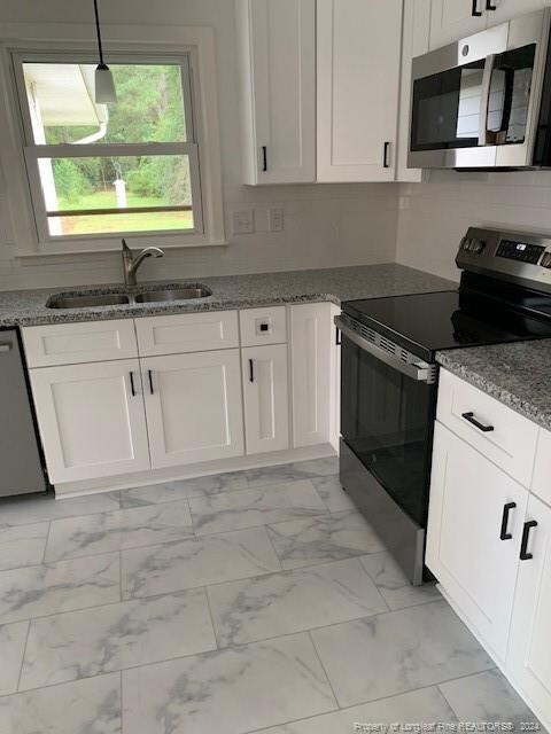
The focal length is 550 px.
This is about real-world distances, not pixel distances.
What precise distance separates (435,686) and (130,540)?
1.28m

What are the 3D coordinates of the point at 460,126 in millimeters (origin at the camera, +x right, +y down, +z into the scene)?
(639, -829, 1908)

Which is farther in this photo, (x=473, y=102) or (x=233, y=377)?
(x=233, y=377)

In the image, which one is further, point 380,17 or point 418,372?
point 380,17

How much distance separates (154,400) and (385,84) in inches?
69.8

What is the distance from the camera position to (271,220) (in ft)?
9.93

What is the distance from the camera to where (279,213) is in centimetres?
302

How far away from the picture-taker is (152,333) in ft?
7.96

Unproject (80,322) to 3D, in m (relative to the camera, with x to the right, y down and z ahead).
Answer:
(-0.82, -0.19, 2.33)

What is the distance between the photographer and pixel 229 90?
9.12ft

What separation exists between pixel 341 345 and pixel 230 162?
1221 mm

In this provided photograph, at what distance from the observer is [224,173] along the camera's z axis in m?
2.90

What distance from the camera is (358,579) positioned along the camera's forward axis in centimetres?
203

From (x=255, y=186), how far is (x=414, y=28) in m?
1.04

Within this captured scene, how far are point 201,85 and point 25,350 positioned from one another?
1553mm

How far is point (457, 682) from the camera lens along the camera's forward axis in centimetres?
161

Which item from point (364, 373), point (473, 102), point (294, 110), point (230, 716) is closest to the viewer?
point (230, 716)

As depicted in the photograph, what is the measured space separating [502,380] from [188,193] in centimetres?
205

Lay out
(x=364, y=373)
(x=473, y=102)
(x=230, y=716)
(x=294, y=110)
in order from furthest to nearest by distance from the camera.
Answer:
1. (x=294, y=110)
2. (x=364, y=373)
3. (x=473, y=102)
4. (x=230, y=716)

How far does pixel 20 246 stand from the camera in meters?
2.75

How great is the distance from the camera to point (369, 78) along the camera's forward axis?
8.25ft

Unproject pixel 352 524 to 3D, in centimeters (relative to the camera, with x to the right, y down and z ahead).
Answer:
(33, 67, 234)

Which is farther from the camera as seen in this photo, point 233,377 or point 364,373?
point 233,377
